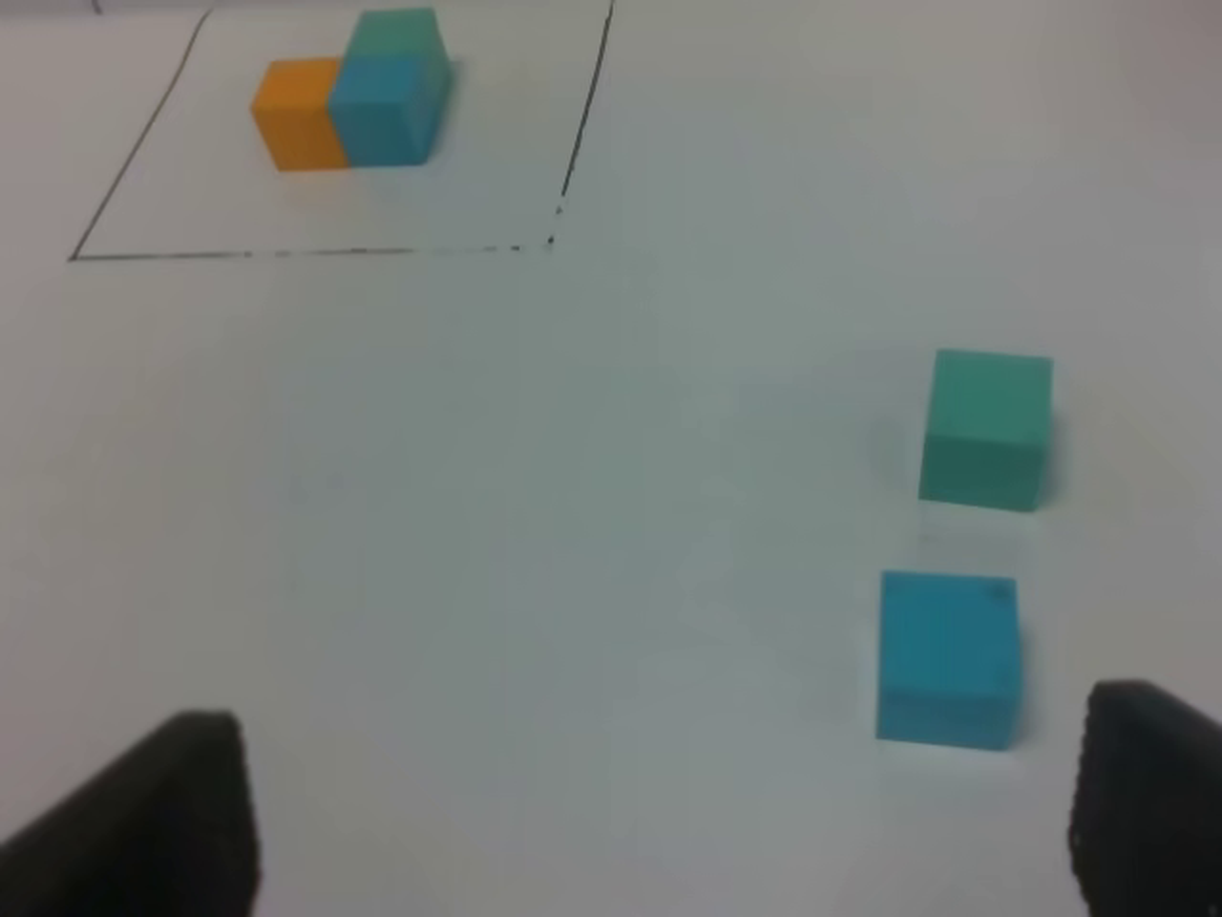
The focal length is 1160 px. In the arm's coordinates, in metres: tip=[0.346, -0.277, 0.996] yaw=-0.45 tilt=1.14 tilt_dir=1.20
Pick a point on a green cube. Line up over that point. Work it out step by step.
Green cube: pixel (988, 430)
Going straight down, the gripper lands: below the picture
Offset right in the picture ≈ 0.103 m
Offset up in the picture ≈ 0.210 m
Picture right, in the arm's axes = (cos(yaw), sin(yaw)) = (cos(-0.45), sin(-0.45)) = (0.900, -0.435)
Picture up, in the arm's axes = (-sin(yaw), cos(yaw)) = (0.435, 0.900)
Move = offset right × picture right + offset up × picture up = 0.103 × (0.900, -0.435) + 0.210 × (0.435, 0.900) = (0.184, 0.144) m
Goal = tip + move = (0.346, -0.277) + (0.184, 0.144) = (0.530, -0.133) m
Length of the move = √(0.184² + 0.144²) = 0.234 m
Lined up to begin with (within 0.02 m)? 0.234 ≥ 0.02, so no
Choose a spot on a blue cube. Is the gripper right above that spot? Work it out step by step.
Blue cube: pixel (949, 656)
Going straight down, the gripper lands: below the picture
Offset right in the picture ≈ 0.074 m
Offset up in the picture ≈ 0.130 m
Picture right, in the arm's axes = (cos(yaw), sin(yaw)) = (cos(-0.45), sin(-0.45)) = (0.900, -0.435)
Picture up, in the arm's axes = (-sin(yaw), cos(yaw)) = (0.435, 0.900)
Move = offset right × picture right + offset up × picture up = 0.074 × (0.900, -0.435) + 0.130 × (0.435, 0.900) = (0.123, 0.085) m
Goal = tip + move = (0.346, -0.277) + (0.123, 0.085) = (0.469, -0.192) m
Length of the move = √(0.123² + 0.085²) = 0.150 m
Lined up (within 0.02 m)? 0.150 ≥ 0.02, so no
